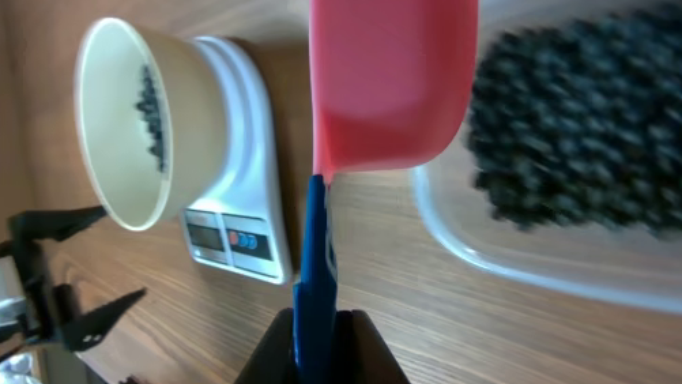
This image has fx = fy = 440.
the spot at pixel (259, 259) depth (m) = 0.393
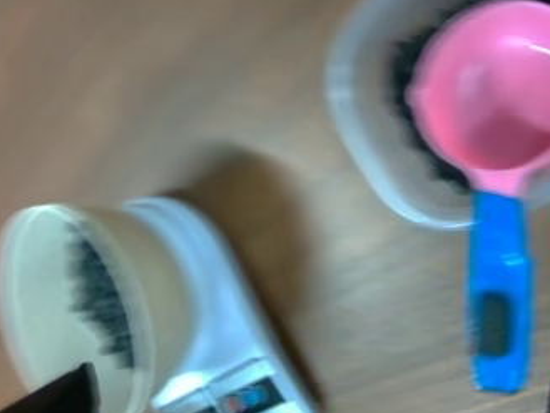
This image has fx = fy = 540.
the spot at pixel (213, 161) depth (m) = 0.425
